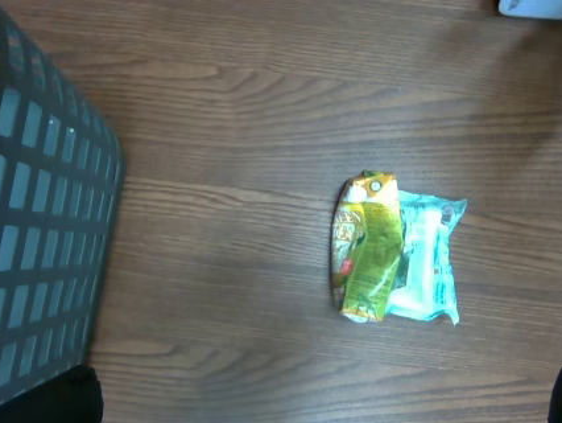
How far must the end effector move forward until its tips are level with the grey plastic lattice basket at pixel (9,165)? I'd say 15.3 centimeters.
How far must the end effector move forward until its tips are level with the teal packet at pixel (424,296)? I'd say 26.6 centimeters.
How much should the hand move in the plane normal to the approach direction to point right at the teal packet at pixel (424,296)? Shift 9.9 centimeters to the right and 15.3 centimeters down.
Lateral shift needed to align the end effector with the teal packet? 9.9 centimeters to the right.
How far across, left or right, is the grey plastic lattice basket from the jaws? Should be 16.7 centimeters to the left.
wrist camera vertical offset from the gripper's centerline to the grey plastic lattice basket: 0.6 centimeters up relative to the gripper axis.
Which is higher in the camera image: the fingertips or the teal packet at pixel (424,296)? In the camera image, the teal packet at pixel (424,296) appears higher than the fingertips.
